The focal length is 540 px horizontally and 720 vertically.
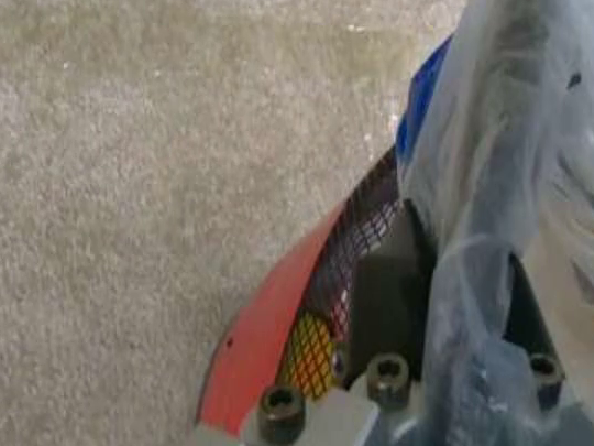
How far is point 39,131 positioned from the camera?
0.36m

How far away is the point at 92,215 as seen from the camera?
0.36 metres

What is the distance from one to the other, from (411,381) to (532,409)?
22 mm

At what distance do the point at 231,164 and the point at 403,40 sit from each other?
9.00 inches

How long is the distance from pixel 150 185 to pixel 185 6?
0.390 ft

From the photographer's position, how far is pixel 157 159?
386 millimetres

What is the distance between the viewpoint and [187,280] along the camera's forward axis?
1.218 feet

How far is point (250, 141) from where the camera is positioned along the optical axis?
42.4 cm

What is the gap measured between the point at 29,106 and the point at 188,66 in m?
0.11

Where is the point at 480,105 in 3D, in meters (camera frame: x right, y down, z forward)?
(0.040, -0.020, 0.115)

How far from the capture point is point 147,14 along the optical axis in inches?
16.36

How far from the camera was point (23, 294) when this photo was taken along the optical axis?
327 mm

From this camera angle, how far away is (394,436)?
0.09 m

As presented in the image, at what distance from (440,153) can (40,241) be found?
27.9cm

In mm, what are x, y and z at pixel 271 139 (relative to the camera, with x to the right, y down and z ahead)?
(-19, -49, 433)

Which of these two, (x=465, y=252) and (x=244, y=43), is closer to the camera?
(x=465, y=252)

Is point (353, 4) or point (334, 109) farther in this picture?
point (353, 4)

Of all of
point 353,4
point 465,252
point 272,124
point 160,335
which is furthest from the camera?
point 353,4

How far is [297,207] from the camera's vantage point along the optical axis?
1.398 ft

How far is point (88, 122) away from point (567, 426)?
34.6cm

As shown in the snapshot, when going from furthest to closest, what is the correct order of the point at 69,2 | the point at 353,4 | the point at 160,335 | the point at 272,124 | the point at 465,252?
the point at 353,4
the point at 272,124
the point at 69,2
the point at 160,335
the point at 465,252

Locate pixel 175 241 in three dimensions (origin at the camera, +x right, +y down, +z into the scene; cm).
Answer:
(-7.9, 0.9, 37.5)

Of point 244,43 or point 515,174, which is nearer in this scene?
point 515,174
